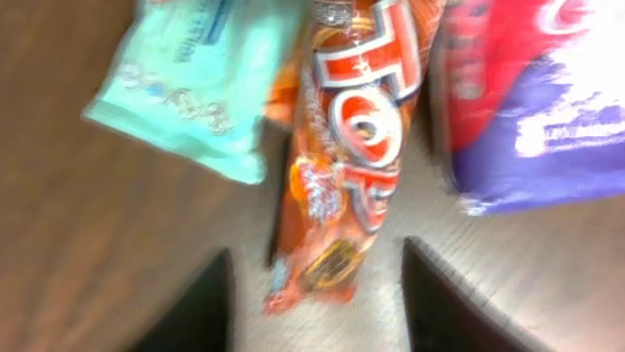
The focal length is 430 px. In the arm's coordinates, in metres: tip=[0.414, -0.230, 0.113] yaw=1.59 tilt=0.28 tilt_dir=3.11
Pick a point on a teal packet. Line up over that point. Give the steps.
Teal packet: pixel (221, 8)
Spot straight below the gripper: (304, 158)
Offset right in the picture ≈ -0.033 m
Offset up in the picture ≈ 0.069 m
Picture right, in the arm's axes = (cos(yaw), sin(yaw)) = (cos(1.59), sin(1.59)) = (-0.019, 1.000)
Picture up, in the arm's axes = (-sin(yaw), cos(yaw)) = (-1.000, -0.019)
Move = offset right × picture right + offset up × picture up = -0.033 × (-0.019, 1.000) + 0.069 × (-1.000, -0.019) = (-0.068, -0.034) m
Target = tip + move = (0.414, -0.230) + (-0.068, -0.034) = (0.346, -0.264) m
Distance to move = √((-0.068)² + (-0.034)²) = 0.076 m
Lined up before moving (within 0.02 m)? 0.076 ≥ 0.02, so no
